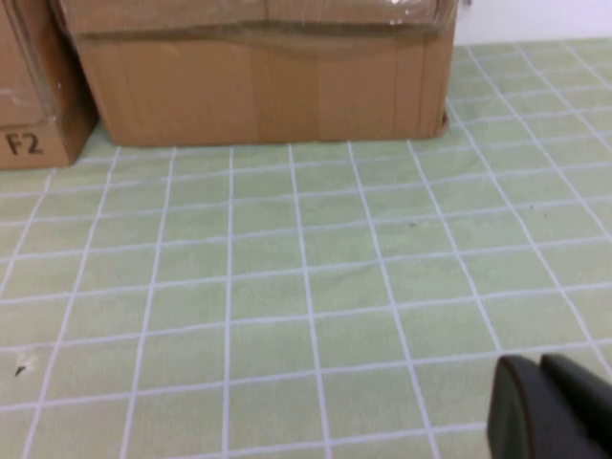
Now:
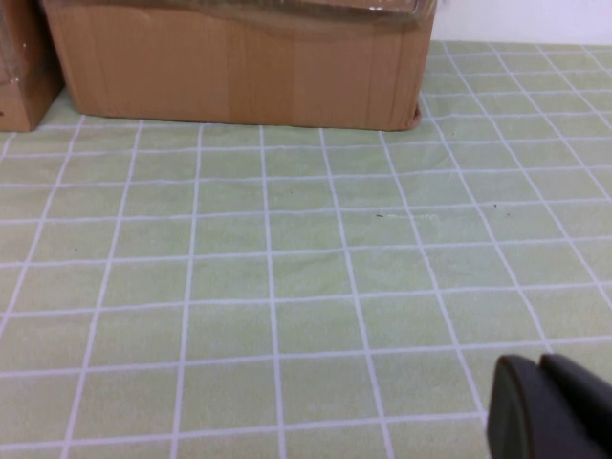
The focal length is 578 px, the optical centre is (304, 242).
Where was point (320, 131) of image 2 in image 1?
[349, 144]
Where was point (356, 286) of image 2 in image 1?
[393, 297]
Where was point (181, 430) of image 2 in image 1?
[229, 449]
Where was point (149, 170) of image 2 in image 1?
[184, 196]
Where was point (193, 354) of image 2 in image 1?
[237, 373]
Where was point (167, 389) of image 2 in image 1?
[214, 409]
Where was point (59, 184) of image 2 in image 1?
[100, 214]
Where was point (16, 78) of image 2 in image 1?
[54, 117]
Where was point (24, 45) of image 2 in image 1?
[59, 85]
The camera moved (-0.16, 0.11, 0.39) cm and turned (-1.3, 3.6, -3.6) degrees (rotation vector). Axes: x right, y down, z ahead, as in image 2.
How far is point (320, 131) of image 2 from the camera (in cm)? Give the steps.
Match in image 1: (349, 144)
Lens distortion: small
Corrected for the turn = (349, 144) rotated by (1.3, -3.6, 3.6) degrees = (319, 133)
Shift in y = 133 - 131 = 2 px, too small to triangulate
Depth: about 47.4 cm
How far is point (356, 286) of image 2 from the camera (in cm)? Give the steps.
Match in image 1: (393, 297)
Lens distortion: small
Corrected for the turn = (393, 297) rotated by (1.3, -3.6, 3.6) degrees = (353, 288)
Shift in x = 353 - 356 = -3 px, too small to triangulate
Depth: about 34.9 cm
